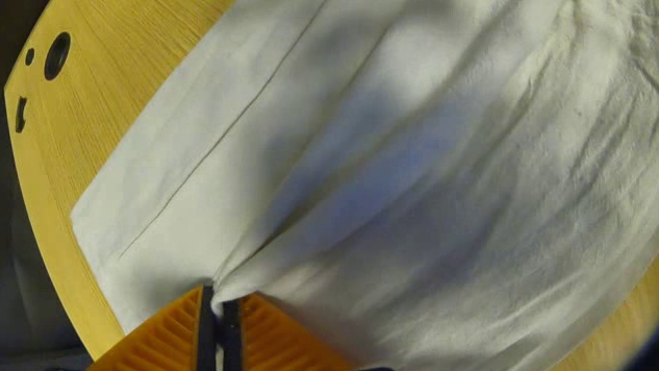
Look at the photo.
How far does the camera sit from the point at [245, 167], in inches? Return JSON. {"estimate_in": 5.3}
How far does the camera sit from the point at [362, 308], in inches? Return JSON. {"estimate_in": 4.7}
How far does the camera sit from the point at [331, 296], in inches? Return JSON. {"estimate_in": 4.9}
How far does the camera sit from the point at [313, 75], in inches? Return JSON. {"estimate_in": 4.9}
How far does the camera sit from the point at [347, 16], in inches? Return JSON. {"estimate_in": 4.6}
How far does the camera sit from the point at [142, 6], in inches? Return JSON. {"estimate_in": 6.9}
